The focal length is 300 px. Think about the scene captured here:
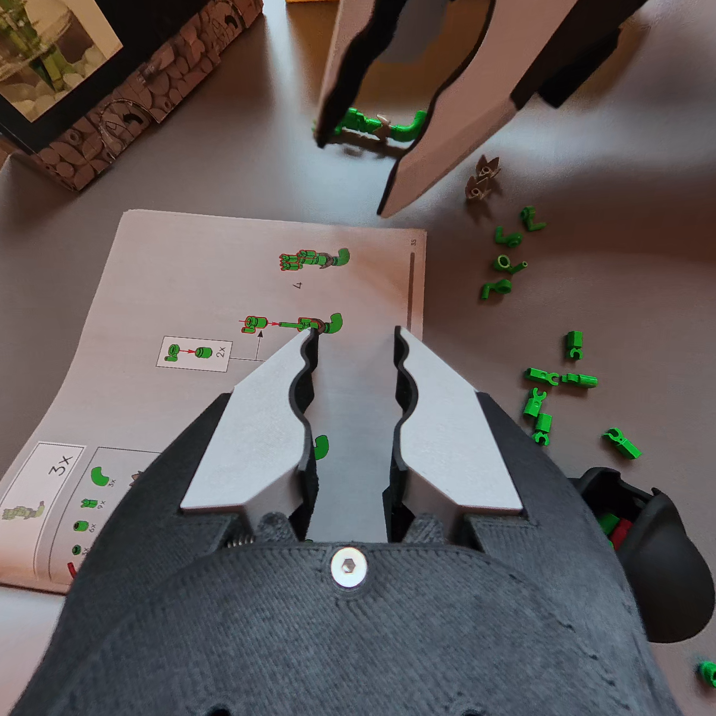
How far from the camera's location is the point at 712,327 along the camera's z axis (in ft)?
0.504

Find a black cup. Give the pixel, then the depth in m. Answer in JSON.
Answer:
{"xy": [650, 550], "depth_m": 0.089}

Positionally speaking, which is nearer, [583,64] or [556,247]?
[583,64]

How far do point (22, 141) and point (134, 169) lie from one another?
47 millimetres

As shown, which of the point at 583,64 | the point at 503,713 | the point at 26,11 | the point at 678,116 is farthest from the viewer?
the point at 678,116

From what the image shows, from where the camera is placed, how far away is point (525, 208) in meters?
0.169

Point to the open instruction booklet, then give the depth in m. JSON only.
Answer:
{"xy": [162, 387], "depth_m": 0.149}

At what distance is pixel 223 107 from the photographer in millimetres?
197

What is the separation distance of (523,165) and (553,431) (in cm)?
15.7

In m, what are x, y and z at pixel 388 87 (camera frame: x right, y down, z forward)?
(0.020, -0.181, 0.201)

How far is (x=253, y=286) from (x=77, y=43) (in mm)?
141

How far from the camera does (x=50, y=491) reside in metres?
0.128

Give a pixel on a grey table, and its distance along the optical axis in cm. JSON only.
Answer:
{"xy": [232, 174], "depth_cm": 18.3}

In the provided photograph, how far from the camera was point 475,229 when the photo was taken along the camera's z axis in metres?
0.171

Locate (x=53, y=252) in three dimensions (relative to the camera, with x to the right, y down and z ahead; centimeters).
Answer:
(-17.3, -6.0, 17.0)

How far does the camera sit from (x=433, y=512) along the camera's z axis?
6.6 centimetres

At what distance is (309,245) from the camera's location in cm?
17.0

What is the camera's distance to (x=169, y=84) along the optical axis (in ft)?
0.611

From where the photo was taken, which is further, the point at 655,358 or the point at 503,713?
the point at 655,358

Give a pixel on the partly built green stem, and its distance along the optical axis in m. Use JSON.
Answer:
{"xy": [377, 126], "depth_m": 0.180}

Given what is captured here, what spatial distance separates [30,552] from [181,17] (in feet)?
0.935
